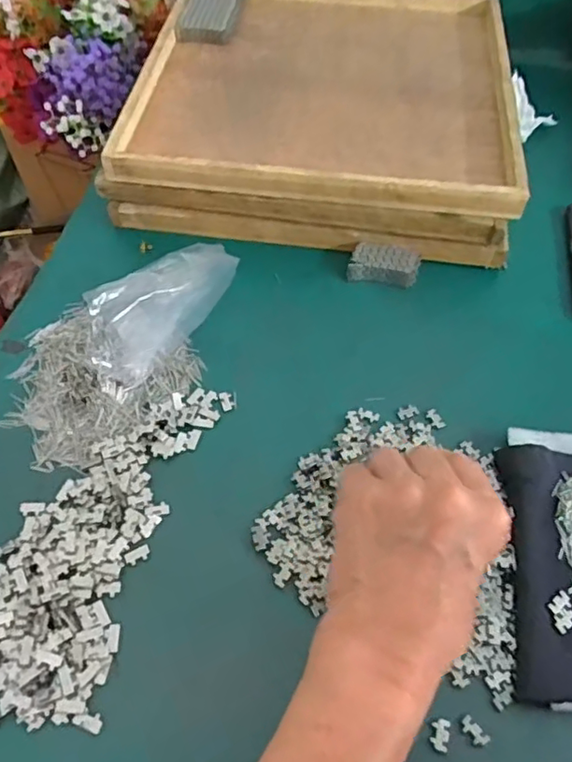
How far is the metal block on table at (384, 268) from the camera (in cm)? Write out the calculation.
Edges: (349, 260), (419, 269)
True size ≈ 6.9 cm
Size in pixels = √((419 − 349)² + (269 − 260)²) = 71 px
Focal length ≈ 590 px
Distance = focal length × true size / size in pixels = 590 × 6.9 / 71 = 57.3 cm
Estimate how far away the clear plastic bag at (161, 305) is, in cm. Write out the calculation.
Edges: (101, 324), (239, 260)
True size ≈ 13.2 cm
Size in pixels = √((239 − 101)² + (324 − 260)²) = 152 px
Distance = focal length × true size / size in pixels = 590 × 13.2 / 152 = 51.2 cm
